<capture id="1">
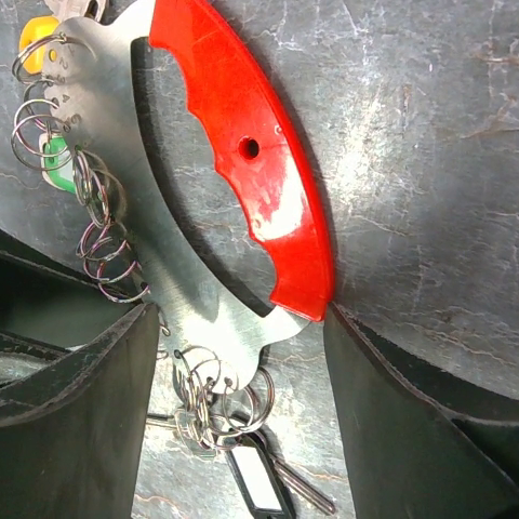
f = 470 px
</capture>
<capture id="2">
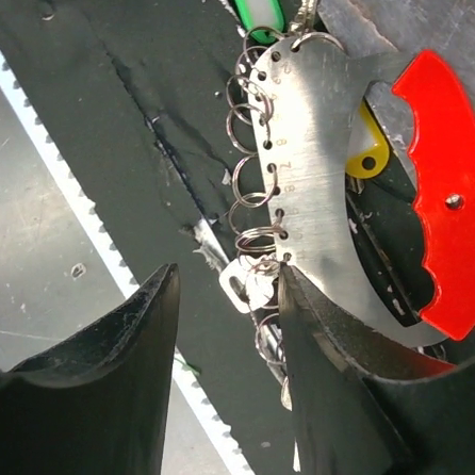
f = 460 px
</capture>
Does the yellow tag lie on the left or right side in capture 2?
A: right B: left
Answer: A
